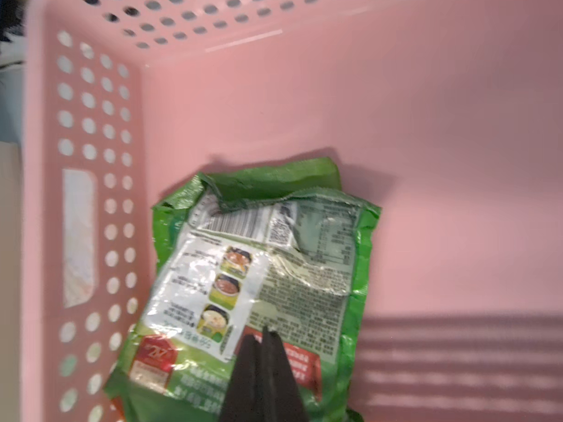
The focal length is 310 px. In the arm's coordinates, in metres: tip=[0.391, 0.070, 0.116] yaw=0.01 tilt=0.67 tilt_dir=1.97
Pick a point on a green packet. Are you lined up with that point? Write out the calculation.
Green packet: at (262, 236)
Where the gripper would land if it went straight down: (297, 289)
Offset right in the picture ≈ -0.020 m
Offset up in the picture ≈ 0.026 m
Picture right, in the arm's axes = (cos(yaw), sin(yaw)) = (cos(0.01), sin(0.01)) = (1.000, 0.010)
Picture up, in the arm's axes = (-sin(yaw), cos(yaw)) = (-0.010, 1.000)
Move = offset right × picture right + offset up × picture up = -0.020 × (1.000, 0.010) + 0.026 × (-0.010, 1.000) = (-0.020, 0.026) m
Target = tip + move = (0.391, 0.070) + (-0.020, 0.026) = (0.371, 0.096) m
Distance to move = √((-0.020)² + 0.026²) = 0.033 m
Lined up (within 0.02 m)? 0.033 ≥ 0.02, so no
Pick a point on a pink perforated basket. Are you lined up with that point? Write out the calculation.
Pink perforated basket: at (446, 35)
Where the gripper would land if it went straight down: (297, 289)
Offset right in the picture ≈ 0.086 m
Offset up in the picture ≈ 0.136 m
Picture right, in the arm's axes = (cos(yaw), sin(yaw)) = (cos(0.01), sin(0.01)) = (1.000, 0.010)
Picture up, in the arm's axes = (-sin(yaw), cos(yaw)) = (-0.010, 1.000)
Move = offset right × picture right + offset up × picture up = 0.086 × (1.000, 0.010) + 0.136 × (-0.010, 1.000) = (0.085, 0.137) m
Target = tip + move = (0.391, 0.070) + (0.085, 0.137) = (0.476, 0.207) m
Distance to move = √(0.085² + 0.137²) = 0.161 m
Lined up (within 0.02 m)? 0.161 ≥ 0.02, so no
